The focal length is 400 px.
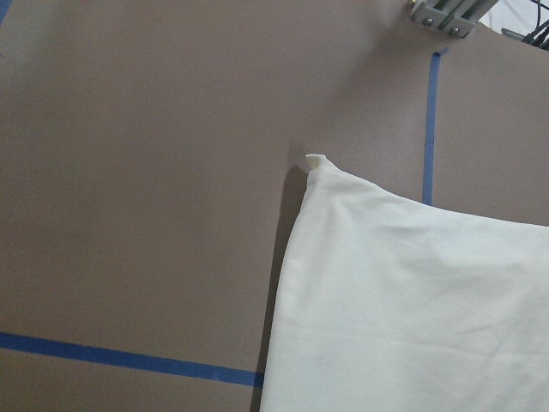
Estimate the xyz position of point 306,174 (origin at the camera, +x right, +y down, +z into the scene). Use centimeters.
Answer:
(2.8, -3.0, 35.3)

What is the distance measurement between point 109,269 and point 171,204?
6.6cm

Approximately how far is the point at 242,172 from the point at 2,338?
0.21 meters

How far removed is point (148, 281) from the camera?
29.8 centimetres

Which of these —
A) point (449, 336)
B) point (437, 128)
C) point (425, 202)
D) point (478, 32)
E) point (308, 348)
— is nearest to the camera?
point (308, 348)

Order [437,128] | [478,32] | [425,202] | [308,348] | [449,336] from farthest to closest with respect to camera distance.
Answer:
[478,32] > [437,128] > [425,202] > [449,336] > [308,348]

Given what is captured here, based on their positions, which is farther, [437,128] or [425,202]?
[437,128]

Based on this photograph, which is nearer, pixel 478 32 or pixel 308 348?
pixel 308 348

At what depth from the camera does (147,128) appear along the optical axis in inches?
12.97

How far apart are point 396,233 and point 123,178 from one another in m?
0.24

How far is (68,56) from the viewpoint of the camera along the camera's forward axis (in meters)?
0.33

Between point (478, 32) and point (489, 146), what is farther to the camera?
point (478, 32)

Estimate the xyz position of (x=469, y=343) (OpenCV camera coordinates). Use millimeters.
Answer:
(166, 115, 339)

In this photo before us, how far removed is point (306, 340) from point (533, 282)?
0.23 metres

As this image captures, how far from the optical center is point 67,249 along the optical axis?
29.1 centimetres

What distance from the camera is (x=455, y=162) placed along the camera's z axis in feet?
1.29

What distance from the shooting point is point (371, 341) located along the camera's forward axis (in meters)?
0.32

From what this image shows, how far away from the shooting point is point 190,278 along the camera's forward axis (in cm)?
30.5

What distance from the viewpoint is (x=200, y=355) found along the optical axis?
292 mm

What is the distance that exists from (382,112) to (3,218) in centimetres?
33.3

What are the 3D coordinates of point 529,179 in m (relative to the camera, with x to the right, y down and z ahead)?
(0.263, -0.029, 0.410)

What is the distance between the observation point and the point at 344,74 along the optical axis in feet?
1.28

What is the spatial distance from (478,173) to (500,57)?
0.15 m
